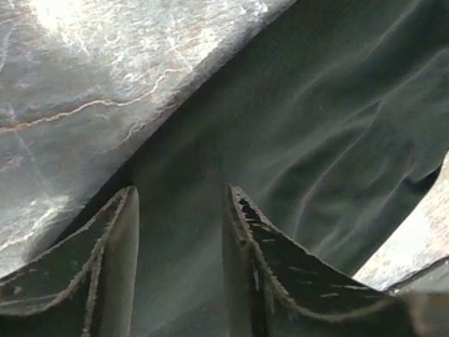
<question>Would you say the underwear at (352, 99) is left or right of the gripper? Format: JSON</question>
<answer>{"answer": "right"}</answer>
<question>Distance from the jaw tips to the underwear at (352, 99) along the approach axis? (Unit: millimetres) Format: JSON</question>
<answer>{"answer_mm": 40}</answer>
